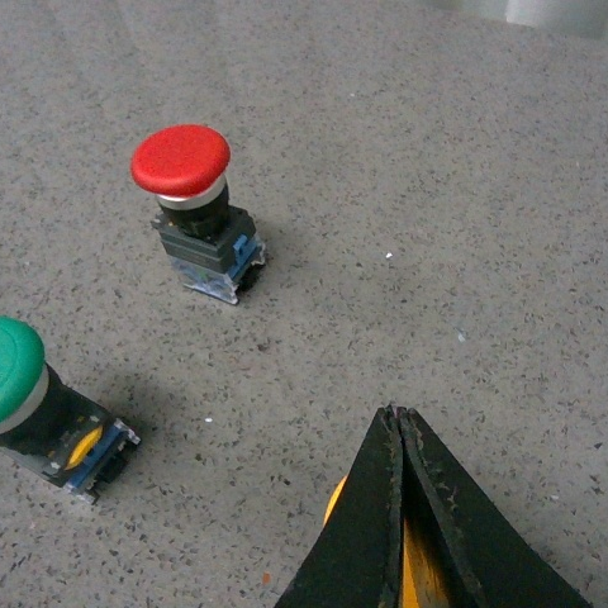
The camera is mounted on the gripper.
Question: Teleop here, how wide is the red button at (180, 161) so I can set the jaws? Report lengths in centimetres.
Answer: 3.7 centimetres wide.

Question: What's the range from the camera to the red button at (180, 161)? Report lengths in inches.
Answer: Roughly 7.6 inches from the viewpoint.

